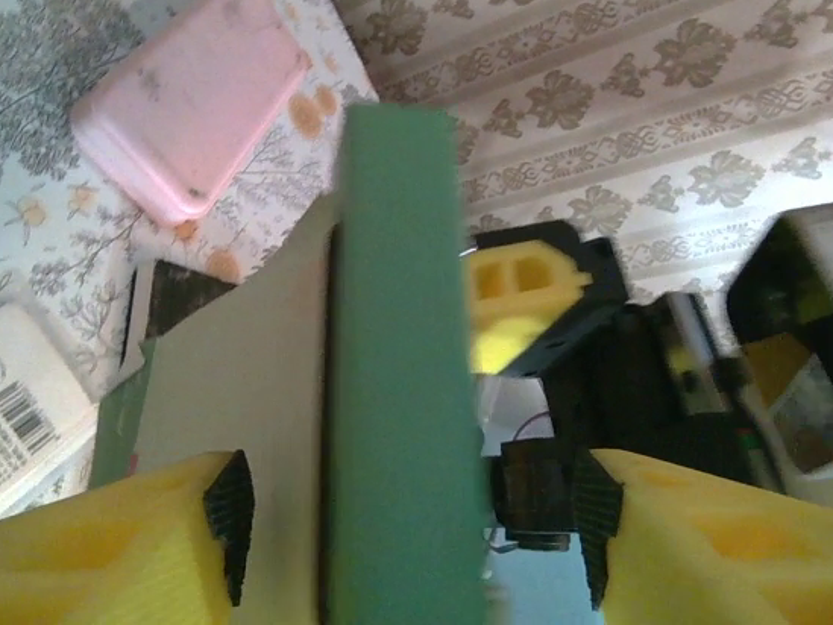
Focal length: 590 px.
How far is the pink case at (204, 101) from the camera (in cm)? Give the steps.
True size ≈ 8.9 cm
Edge pixels: (146, 42), (252, 149)
Size in the image = √((252 - 146)² + (149 - 42)²) = 151 px
Depth = focal length × true size / size in the image = 590 × 8.9 / 151 = 34.8 cm
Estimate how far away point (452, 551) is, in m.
0.071
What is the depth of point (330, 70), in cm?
55.4
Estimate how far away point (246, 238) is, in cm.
41.8
